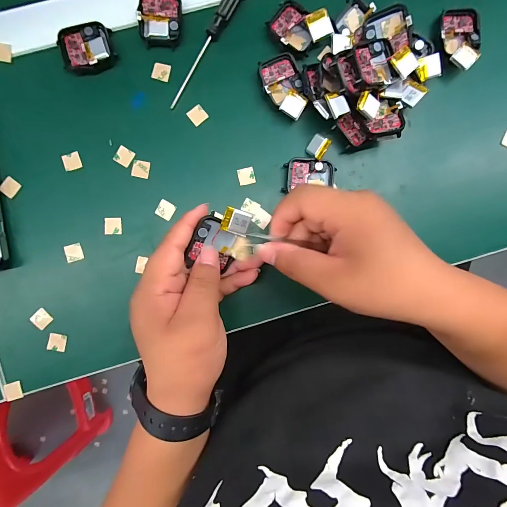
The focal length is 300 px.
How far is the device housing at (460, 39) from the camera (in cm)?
27.5
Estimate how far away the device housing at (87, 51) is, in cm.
26.4
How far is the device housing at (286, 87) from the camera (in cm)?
26.9
